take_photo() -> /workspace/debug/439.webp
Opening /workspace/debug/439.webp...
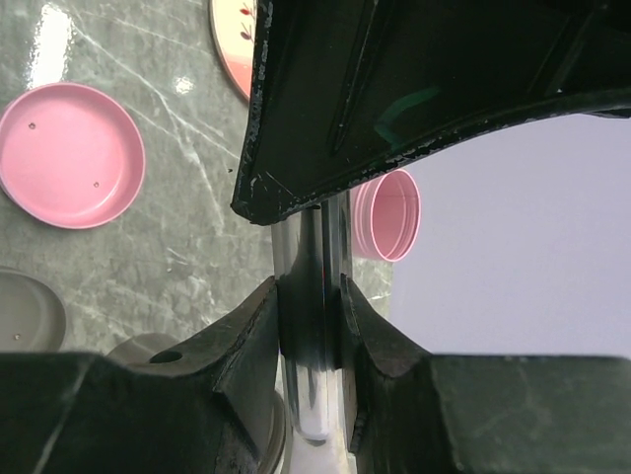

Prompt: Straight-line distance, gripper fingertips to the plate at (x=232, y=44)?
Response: Approx. 37.0cm.

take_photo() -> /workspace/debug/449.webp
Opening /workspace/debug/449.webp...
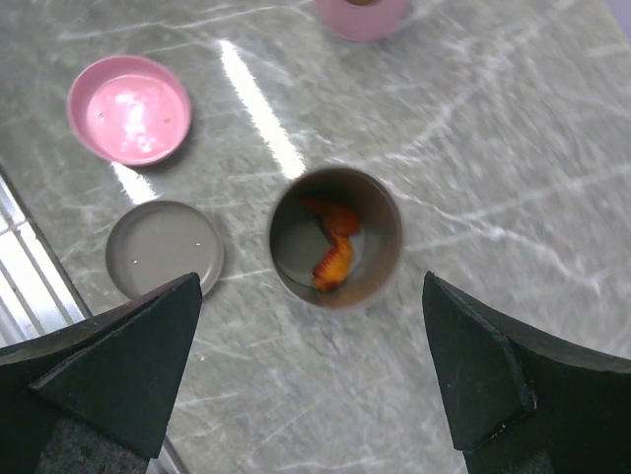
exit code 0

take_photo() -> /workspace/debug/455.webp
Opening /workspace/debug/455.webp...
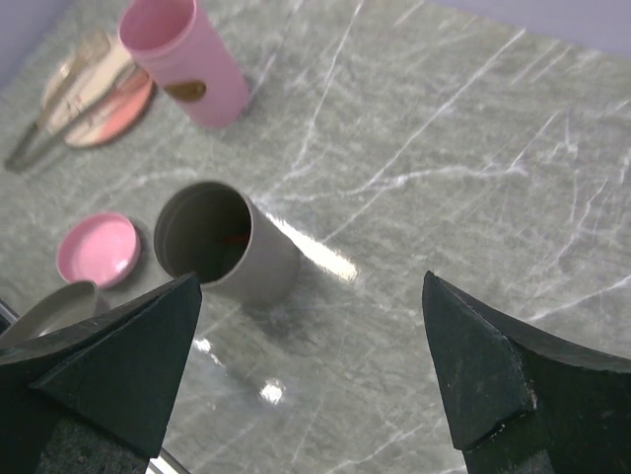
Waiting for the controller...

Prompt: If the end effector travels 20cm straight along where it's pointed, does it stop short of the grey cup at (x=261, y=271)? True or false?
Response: False.

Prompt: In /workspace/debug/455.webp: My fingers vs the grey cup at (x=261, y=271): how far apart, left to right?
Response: 5.7cm to the left.

